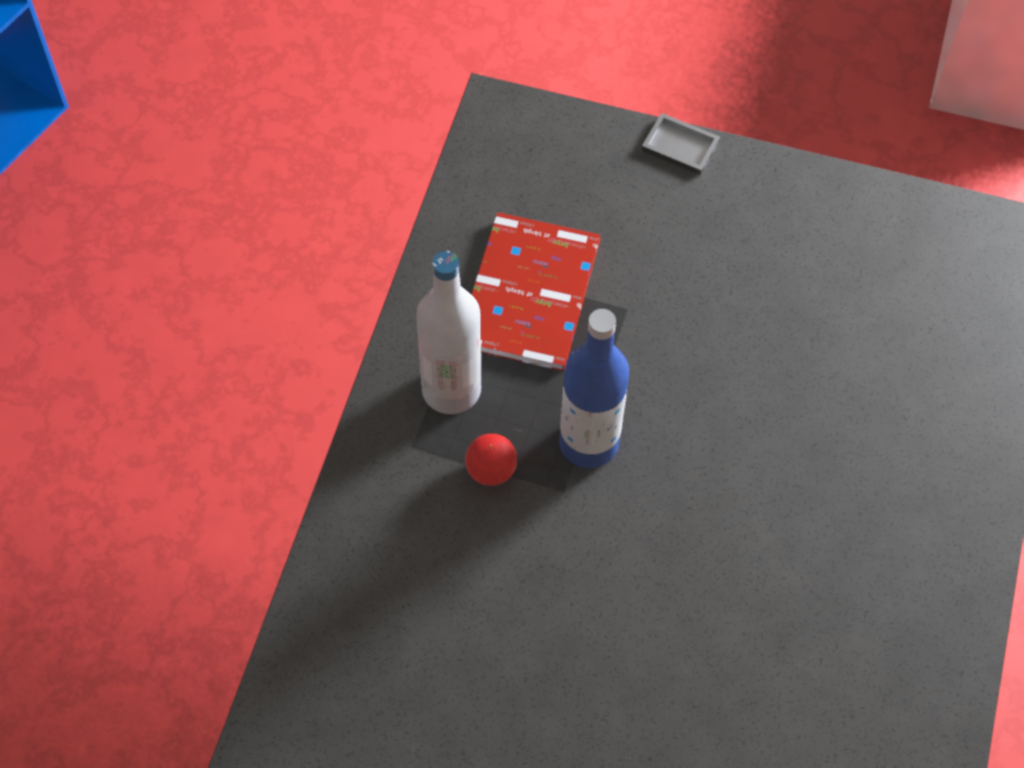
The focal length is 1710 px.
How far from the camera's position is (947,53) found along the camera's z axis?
10.184ft

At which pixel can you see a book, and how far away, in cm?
(533, 289), 226.8 cm

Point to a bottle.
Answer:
[594, 396]

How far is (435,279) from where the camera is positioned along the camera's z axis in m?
1.968

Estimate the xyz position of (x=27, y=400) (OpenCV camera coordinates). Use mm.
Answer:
(-820, 28, 2899)

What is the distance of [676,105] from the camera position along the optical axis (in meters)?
3.211

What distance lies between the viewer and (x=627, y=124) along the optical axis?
2.420m

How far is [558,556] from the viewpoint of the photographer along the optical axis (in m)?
2.104

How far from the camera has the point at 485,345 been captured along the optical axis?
2.226 m

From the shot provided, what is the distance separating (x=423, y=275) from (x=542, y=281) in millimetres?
161

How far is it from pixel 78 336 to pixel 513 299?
1.027 meters

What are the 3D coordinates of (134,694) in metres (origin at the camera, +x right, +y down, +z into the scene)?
(-0.585, 0.481, 2.655)

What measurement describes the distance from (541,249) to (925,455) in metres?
0.570

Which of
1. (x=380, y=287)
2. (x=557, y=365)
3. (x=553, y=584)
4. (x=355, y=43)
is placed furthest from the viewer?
(x=355, y=43)

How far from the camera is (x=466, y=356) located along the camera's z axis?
2.078m

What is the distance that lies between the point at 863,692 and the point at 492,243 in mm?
761

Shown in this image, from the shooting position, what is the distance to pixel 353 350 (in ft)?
9.684

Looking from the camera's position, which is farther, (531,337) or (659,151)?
(659,151)

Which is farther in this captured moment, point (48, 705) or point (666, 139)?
point (48, 705)
